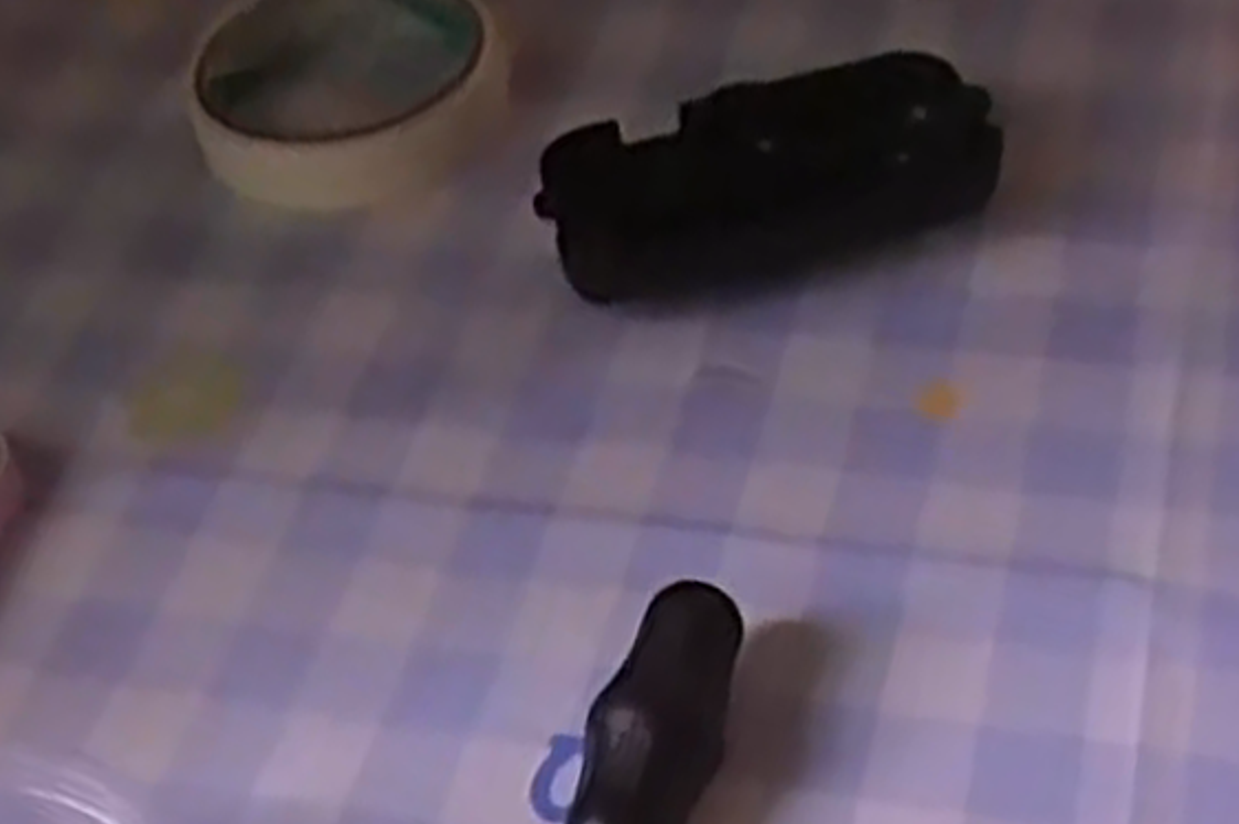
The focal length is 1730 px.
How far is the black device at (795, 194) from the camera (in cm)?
43.8
